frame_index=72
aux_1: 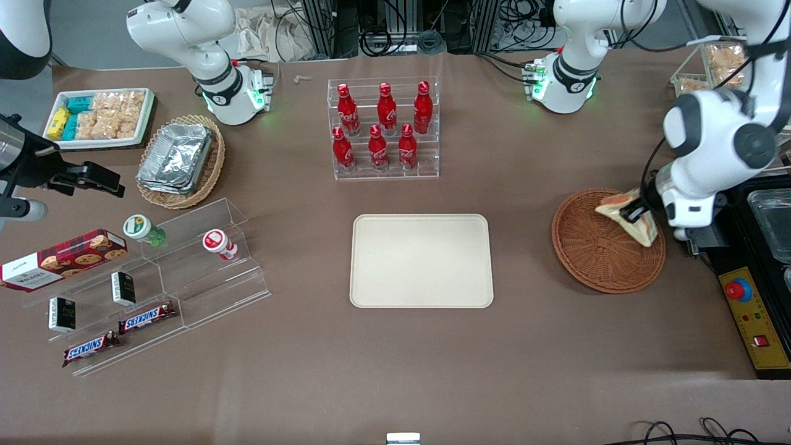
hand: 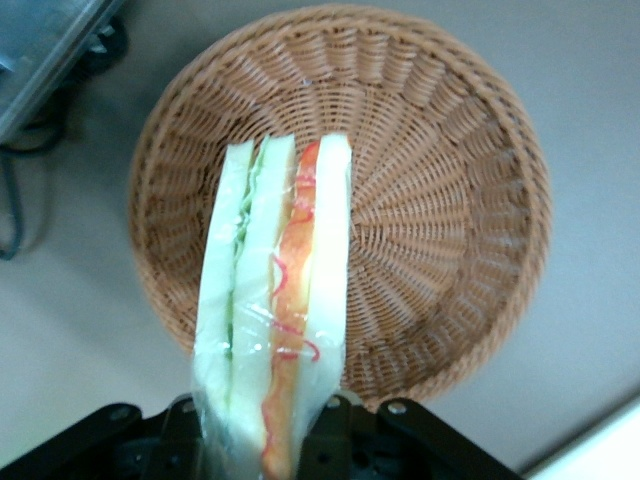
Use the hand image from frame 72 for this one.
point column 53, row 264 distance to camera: 35.1 centimeters
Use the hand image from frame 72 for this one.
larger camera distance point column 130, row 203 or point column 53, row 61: point column 130, row 203
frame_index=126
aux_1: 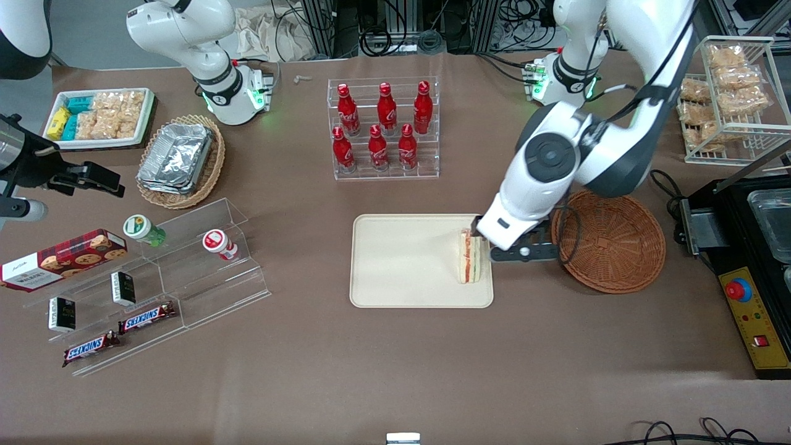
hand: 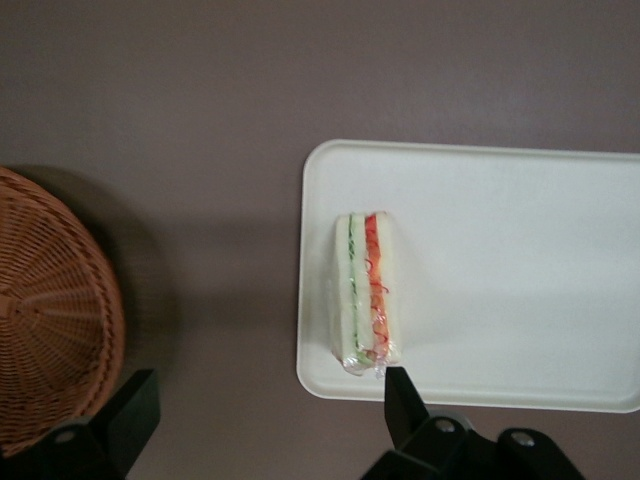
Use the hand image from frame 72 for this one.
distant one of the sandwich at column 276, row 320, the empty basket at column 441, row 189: the empty basket
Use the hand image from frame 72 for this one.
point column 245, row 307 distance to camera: 11.6 centimeters
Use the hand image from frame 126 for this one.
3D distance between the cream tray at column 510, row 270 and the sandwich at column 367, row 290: 16.2 centimeters
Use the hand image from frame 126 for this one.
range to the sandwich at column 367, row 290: 33.0 centimeters
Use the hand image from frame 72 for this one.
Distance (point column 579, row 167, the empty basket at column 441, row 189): 11.2 centimeters
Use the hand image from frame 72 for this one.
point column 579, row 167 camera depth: 30.1 centimeters
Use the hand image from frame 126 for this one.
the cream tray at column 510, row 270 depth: 38.8 centimeters
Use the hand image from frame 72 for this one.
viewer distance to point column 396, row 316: 32.6 centimeters
